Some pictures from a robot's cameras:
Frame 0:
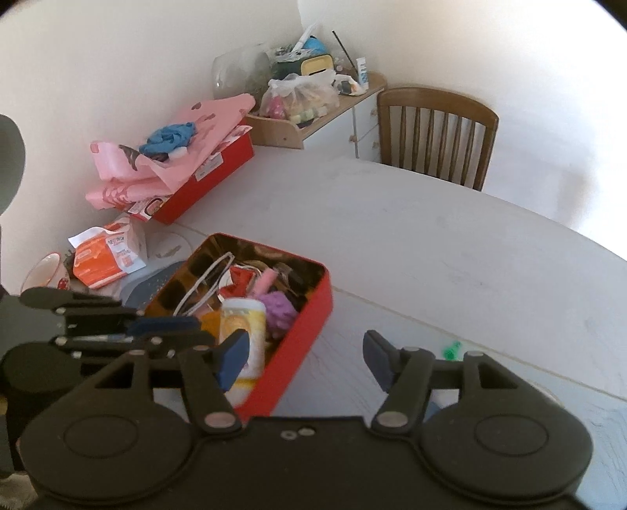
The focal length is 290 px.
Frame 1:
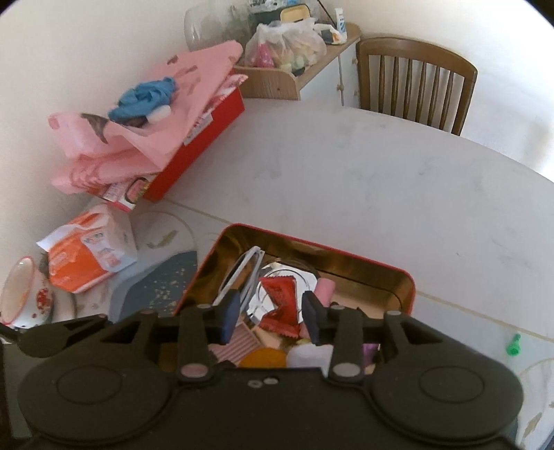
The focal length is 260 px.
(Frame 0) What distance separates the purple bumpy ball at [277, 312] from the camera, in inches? It's about 11.8 inches away.
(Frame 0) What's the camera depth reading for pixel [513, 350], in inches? I'd say 10.7 inches.
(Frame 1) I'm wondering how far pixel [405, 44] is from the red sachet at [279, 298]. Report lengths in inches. Straight line: 37.6 inches.
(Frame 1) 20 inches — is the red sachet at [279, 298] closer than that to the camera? yes
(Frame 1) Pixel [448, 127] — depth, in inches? Looks like 30.3 inches.
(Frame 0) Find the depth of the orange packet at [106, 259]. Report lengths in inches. That's 16.2 inches.
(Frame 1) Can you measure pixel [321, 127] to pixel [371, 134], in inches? Around 3.4 inches.
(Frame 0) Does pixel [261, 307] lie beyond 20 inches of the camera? no
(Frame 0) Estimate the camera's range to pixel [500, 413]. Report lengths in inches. About 2.0 inches.
